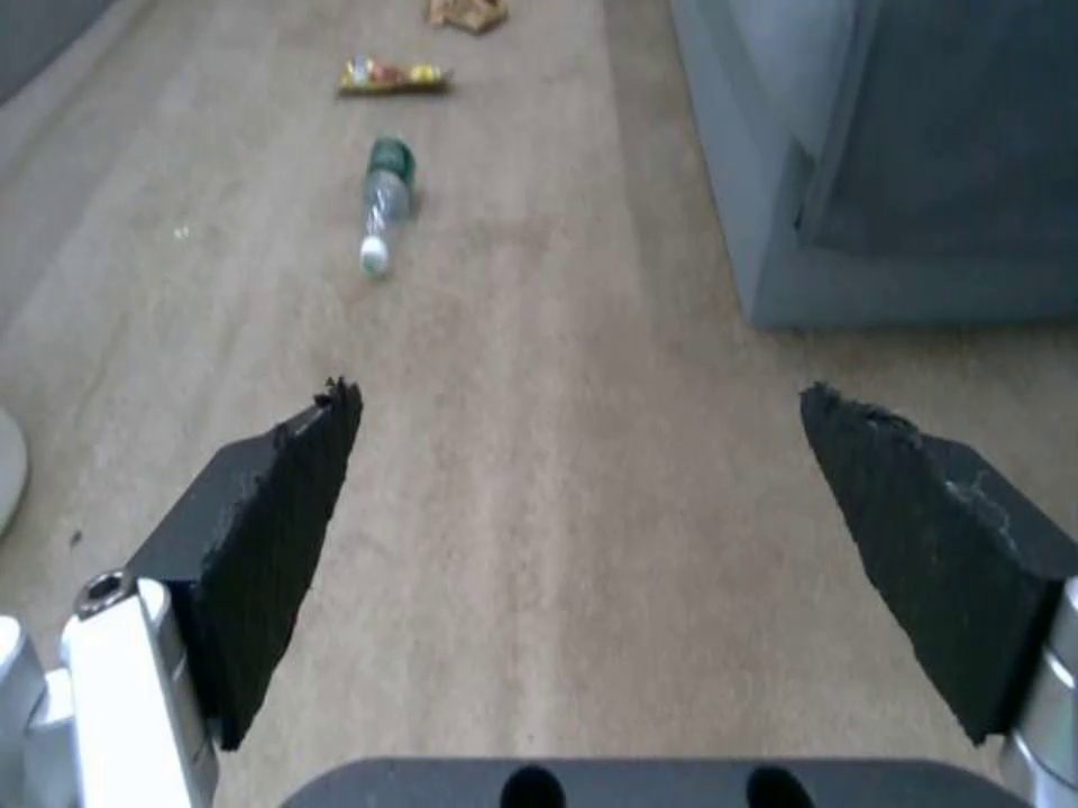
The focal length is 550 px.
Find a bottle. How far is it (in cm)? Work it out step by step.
Location: (391, 166)
Edges: (364, 205), (410, 209)
Span in pixels = sqrt((410 - 364)**2 + (209 - 205)**2) = 46 px
Real span ~ 5.8 cm
Distance = focal length * real span / span in pixels = 550 * 5.8 / 46 = 69.3 cm
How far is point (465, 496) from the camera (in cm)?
50.7
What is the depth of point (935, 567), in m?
0.09
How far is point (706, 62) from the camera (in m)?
0.68
